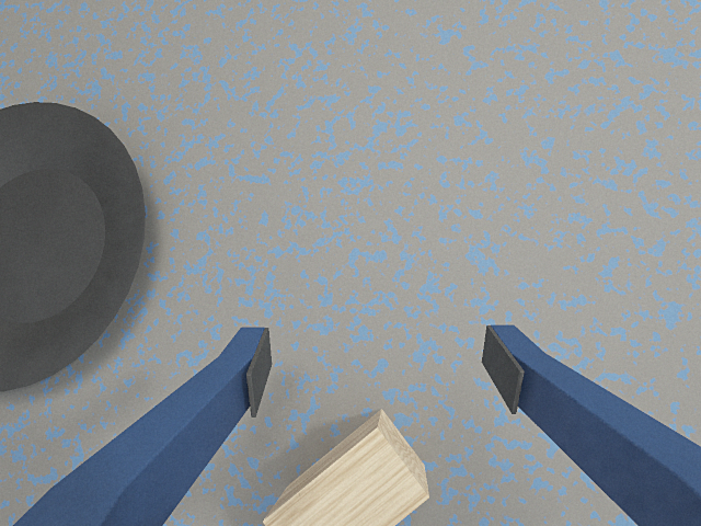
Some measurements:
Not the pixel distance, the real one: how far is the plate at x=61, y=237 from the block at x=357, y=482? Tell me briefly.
About 244 millimetres.

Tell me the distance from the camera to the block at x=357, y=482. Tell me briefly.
I'd say 168 millimetres.

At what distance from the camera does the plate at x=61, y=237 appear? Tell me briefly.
It's roughly 250 millimetres from the lens.

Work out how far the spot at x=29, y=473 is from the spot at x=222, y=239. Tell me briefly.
188 millimetres

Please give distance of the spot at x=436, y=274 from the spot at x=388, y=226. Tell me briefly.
It comes to 41 millimetres.

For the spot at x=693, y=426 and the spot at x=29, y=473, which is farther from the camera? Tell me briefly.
The spot at x=29, y=473.

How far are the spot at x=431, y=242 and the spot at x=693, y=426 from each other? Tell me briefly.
approx 160 millimetres

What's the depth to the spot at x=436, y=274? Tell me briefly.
Roughly 216 millimetres.

